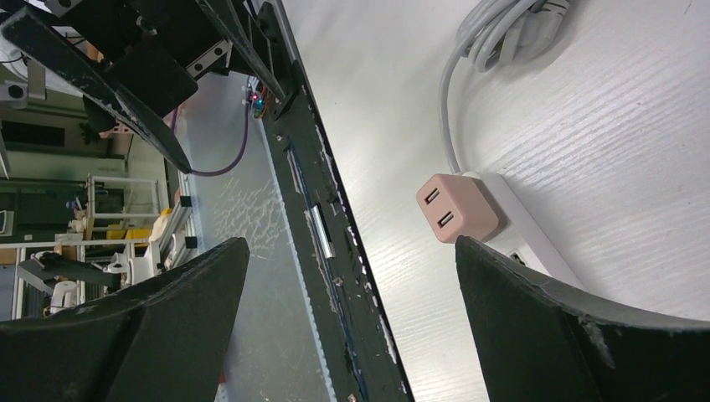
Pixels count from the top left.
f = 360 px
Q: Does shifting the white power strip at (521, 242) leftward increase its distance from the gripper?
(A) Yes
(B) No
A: B
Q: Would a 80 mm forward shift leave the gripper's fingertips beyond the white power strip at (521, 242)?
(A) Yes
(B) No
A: A
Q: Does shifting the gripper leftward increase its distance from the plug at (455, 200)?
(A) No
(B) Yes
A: B
